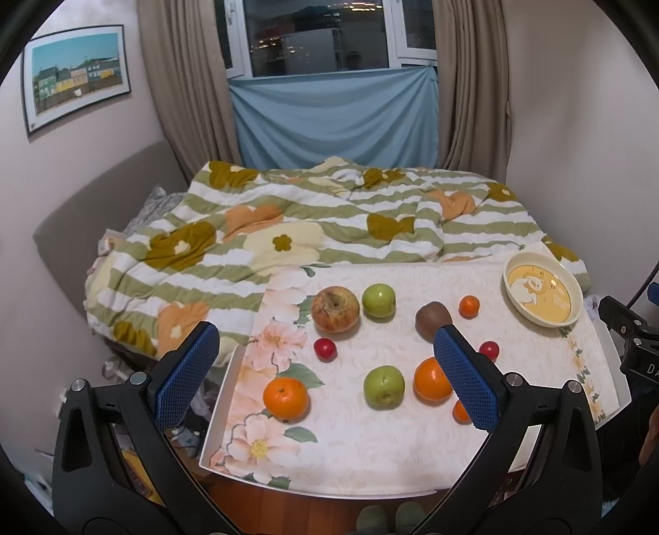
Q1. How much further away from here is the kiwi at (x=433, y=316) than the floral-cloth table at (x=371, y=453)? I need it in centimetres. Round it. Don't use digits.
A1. Eleven centimetres.

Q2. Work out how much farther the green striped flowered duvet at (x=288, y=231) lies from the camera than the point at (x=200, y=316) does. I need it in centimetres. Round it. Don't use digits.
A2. Twenty-one centimetres.

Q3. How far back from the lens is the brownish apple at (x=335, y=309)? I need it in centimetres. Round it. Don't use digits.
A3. Thirty-five centimetres.

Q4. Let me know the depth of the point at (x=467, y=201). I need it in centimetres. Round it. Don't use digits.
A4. Ninety-six centimetres.

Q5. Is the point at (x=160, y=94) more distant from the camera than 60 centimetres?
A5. Yes.

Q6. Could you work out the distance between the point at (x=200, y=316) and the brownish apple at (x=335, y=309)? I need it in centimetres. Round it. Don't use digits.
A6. Fifty-two centimetres.

